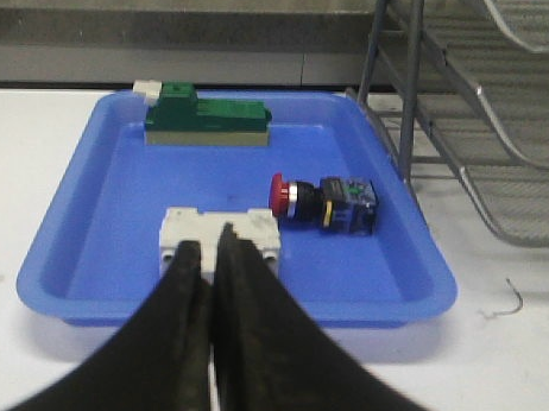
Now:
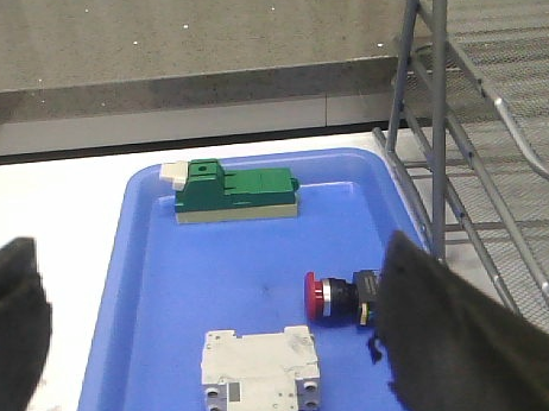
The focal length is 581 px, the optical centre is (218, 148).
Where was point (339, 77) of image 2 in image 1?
[318, 30]
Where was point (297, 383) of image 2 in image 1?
[257, 252]
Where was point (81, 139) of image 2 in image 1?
[53, 70]
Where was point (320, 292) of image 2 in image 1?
[286, 192]
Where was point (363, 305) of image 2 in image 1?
[327, 204]
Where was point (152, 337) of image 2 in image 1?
[109, 226]
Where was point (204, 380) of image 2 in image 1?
[162, 244]
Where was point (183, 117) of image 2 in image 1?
[160, 57]
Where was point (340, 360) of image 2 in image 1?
[301, 255]
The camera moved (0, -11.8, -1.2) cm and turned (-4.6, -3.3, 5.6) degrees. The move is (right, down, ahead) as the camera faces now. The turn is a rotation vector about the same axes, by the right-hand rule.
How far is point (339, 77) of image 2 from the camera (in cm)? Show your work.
Same point in image 1: (318, 30)
Lens distortion: small
With the camera's turn undone = (318, 30) rotated by (4.6, 3.3, -5.6) degrees = (340, -32)
Disparity in y = -32 − 77 = -109 px
Pixels from centre = -32 − 148 = -180 px
Depth = (focal length × move down − pixels from centre × move ahead) / disparity = (581 × (-11.8) − (-180) × (-1.2)) / (-109) = (-6855.8 − 216) / (-109) = -7071.8 / (-109) = 64.9 cm
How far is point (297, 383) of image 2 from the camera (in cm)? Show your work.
Same point in image 1: (257, 252)
Lens distortion: small
With the camera's turn undone = (257, 252) rotated by (4.6, 3.3, -5.6) degrees = (298, 199)
Disparity in y = 199 − 383 = -184 px
Pixels from centre = 199 − 148 = 51 px
Depth = (focal length × move down − pixels from centre × move ahead) / disparity = (581 × (-11.8) − 51 × (-1.2)) / (-184) = (-6855.8 − (-61.2)) / (-184) = -6794.6 / (-184) = 36.9 cm
